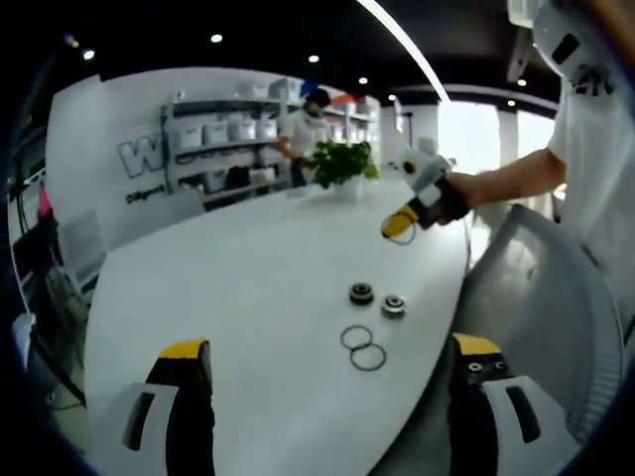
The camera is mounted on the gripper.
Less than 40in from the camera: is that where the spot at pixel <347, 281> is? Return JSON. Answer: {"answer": true}
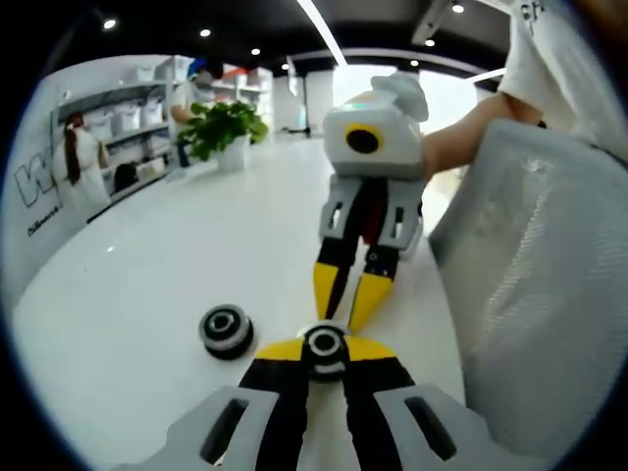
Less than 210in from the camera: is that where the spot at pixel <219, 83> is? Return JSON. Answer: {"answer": true}
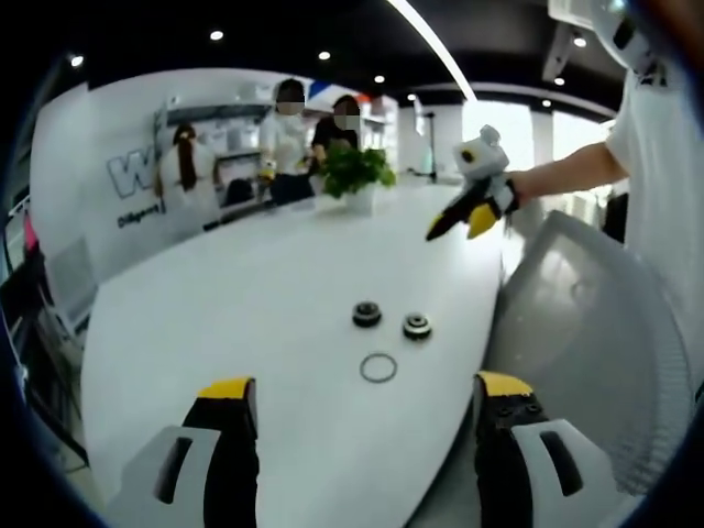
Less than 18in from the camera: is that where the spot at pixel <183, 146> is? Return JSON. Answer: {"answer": false}
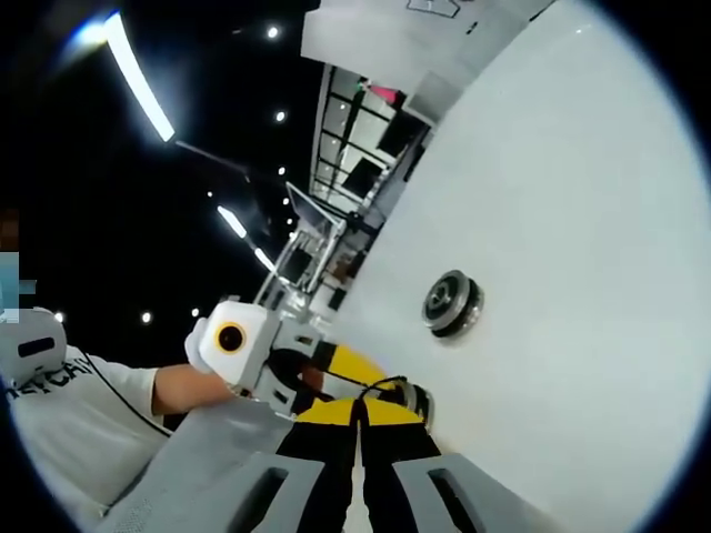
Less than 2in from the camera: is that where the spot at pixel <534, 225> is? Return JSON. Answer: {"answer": false}
